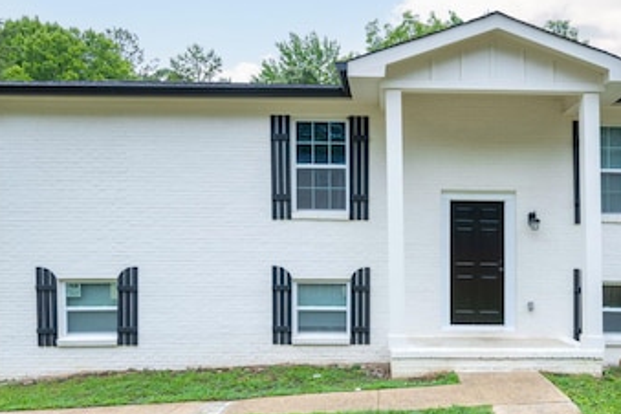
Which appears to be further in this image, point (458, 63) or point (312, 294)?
point (312, 294)

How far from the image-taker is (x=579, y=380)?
5547 millimetres

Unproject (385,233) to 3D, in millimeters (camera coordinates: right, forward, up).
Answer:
(1140, 7439, -392)

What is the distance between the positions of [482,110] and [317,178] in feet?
8.75

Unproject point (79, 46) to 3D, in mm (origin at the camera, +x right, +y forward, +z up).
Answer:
(-12353, 32101, 8826)

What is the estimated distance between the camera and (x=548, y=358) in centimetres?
593

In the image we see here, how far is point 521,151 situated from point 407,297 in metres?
2.79

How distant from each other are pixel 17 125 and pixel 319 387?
575 centimetres

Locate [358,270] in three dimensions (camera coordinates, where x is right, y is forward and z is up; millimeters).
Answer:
(744, 7495, -930)

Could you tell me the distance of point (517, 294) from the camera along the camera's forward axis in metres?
7.23

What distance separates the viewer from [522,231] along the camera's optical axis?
7.27 metres

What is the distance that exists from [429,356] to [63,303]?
536cm

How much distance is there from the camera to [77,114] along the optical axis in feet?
26.9

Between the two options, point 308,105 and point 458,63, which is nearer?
point 458,63

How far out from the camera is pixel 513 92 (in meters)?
6.38

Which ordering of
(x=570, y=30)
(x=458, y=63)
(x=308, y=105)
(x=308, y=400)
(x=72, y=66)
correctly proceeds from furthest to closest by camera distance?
(x=72, y=66) > (x=570, y=30) > (x=308, y=105) > (x=458, y=63) > (x=308, y=400)

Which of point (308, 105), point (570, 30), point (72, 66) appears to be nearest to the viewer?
point (308, 105)

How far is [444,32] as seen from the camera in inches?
249

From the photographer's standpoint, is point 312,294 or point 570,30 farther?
point 570,30

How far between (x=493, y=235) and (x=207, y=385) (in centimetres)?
445

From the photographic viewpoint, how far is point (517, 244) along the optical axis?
23.9ft

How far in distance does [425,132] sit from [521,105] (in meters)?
1.49

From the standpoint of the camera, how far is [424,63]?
259 inches
